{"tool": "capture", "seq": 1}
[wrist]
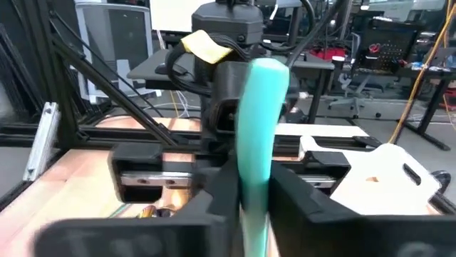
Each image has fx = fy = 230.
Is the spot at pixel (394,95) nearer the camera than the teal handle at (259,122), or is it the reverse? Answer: The teal handle at (259,122).
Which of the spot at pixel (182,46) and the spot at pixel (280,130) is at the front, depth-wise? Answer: The spot at pixel (182,46).
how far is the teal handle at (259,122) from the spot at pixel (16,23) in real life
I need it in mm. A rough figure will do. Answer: 2850 mm.
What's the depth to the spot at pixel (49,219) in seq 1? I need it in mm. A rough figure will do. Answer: 335 mm.
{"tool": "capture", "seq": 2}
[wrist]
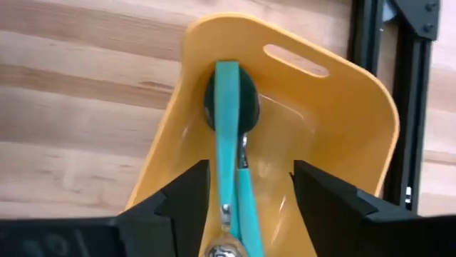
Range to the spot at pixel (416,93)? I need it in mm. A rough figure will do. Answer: 224 mm.
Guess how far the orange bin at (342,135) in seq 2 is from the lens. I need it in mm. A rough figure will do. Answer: 185 mm.
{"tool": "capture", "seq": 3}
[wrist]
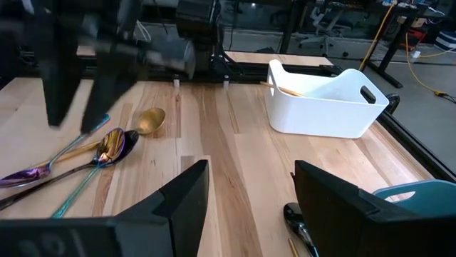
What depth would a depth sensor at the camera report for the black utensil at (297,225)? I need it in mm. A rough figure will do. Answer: 272 mm.
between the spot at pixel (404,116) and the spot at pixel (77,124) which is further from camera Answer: The spot at pixel (404,116).
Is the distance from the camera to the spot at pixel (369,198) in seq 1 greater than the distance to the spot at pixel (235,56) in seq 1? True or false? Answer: True.
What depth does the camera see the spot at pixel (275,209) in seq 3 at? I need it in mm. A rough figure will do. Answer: 295 mm.
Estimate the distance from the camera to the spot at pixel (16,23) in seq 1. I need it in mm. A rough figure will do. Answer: 2006 mm.
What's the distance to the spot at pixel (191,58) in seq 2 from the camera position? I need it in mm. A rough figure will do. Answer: 149 mm.
